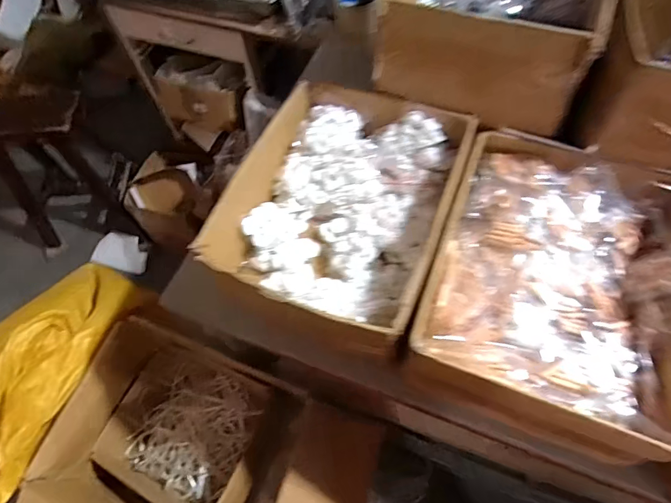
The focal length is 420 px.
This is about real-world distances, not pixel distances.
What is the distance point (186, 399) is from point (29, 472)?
279 millimetres

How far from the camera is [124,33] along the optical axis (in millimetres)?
1113

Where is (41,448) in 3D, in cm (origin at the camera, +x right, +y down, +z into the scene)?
(-49.8, 33.4, 71.9)

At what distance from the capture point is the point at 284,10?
3.033 ft

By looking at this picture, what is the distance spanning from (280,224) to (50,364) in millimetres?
543

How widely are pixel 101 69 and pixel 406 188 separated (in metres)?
1.77

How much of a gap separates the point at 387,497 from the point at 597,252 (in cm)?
95.9

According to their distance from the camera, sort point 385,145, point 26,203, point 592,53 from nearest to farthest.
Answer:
point 592,53, point 385,145, point 26,203

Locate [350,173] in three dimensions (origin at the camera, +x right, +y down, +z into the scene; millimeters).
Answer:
(20, -107, 584)

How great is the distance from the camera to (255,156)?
54.8cm

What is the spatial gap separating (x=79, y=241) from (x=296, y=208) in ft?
4.37

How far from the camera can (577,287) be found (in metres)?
0.49

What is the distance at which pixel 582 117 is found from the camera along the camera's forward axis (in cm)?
53.4

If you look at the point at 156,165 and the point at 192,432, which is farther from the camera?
the point at 156,165

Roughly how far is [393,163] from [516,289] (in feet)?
0.77

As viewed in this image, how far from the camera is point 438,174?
1.903 feet

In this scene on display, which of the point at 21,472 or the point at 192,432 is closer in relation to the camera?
the point at 21,472

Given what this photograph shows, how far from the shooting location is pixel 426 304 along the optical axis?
1.451ft

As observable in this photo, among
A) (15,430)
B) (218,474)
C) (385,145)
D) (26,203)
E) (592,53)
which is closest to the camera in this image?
(592,53)

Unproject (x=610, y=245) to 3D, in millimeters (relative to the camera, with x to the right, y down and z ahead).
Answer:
(335, -7, 518)

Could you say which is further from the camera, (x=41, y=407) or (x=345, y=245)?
(x=41, y=407)

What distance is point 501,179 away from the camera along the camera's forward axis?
0.52 meters

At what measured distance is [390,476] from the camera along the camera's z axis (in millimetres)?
1179
